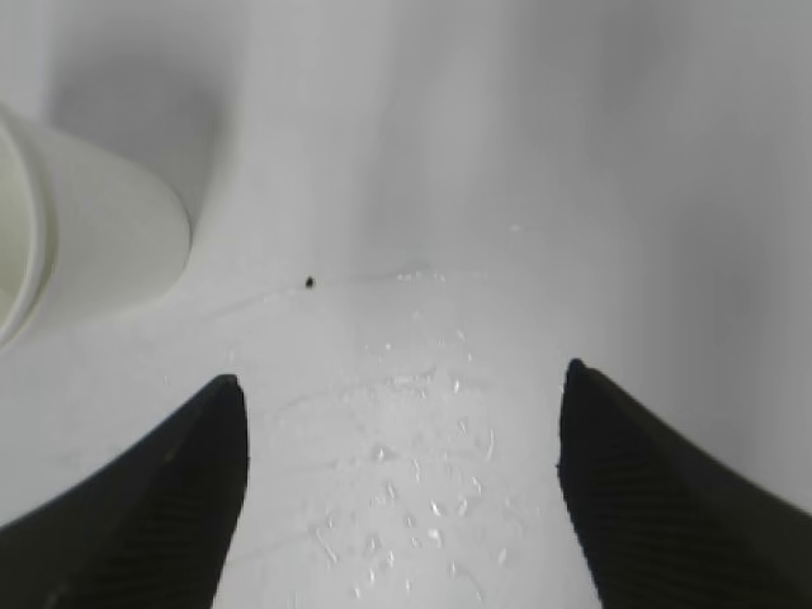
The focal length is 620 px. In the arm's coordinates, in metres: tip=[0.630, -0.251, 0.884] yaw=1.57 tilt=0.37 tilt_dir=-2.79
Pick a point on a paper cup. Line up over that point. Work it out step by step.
Paper cup: pixel (94, 231)
Spot straight below the gripper: (433, 334)
Gap right in the image ≈ -0.080 m
Gap up in the image ≈ 0.035 m
Image right, in the arm's axes = (cos(yaw), sin(yaw)) = (cos(1.57), sin(1.57)) = (0.001, 1.000)
Image up, in the arm's axes = (-sin(yaw), cos(yaw)) = (-1.000, 0.001)
Move = gap right · image right + gap up · image up = -0.080 · (0.001, 1.000) + 0.035 · (-1.000, 0.001) = (-0.035, -0.080) m
Target = tip + move = (0.630, -0.251) + (-0.035, -0.080) = (0.595, -0.331) m
Distance to move = √((-0.035)² + (-0.080)²) = 0.087 m
Lined up to begin with (within 0.02 m)? 0.087 ≥ 0.02, so no
